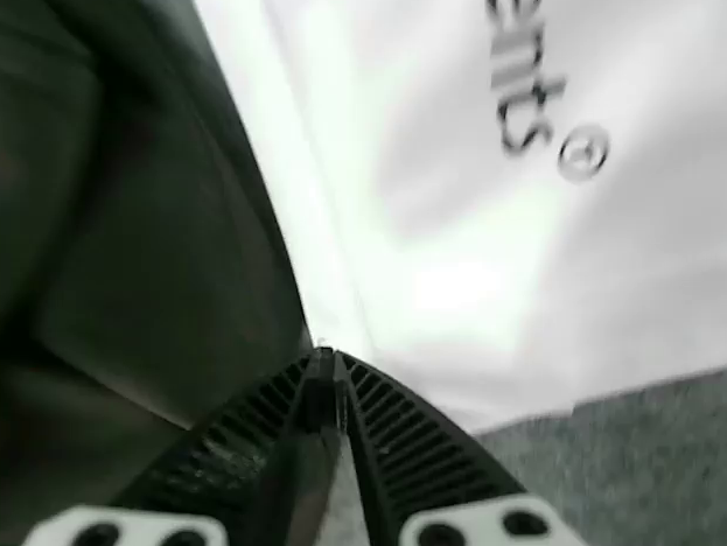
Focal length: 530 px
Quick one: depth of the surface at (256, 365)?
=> 15.6 centimeters
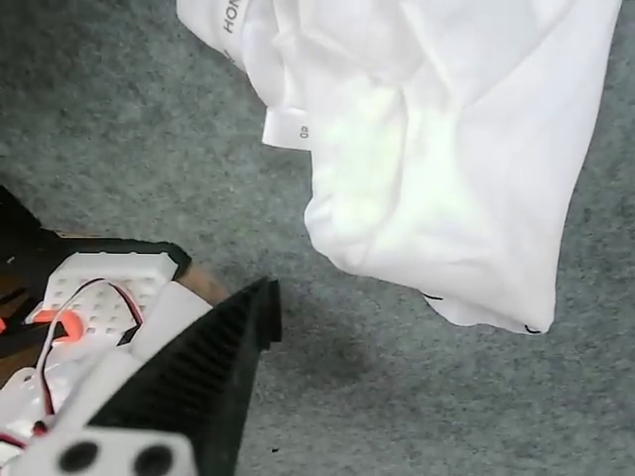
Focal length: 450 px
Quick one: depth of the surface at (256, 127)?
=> 18.4 centimeters
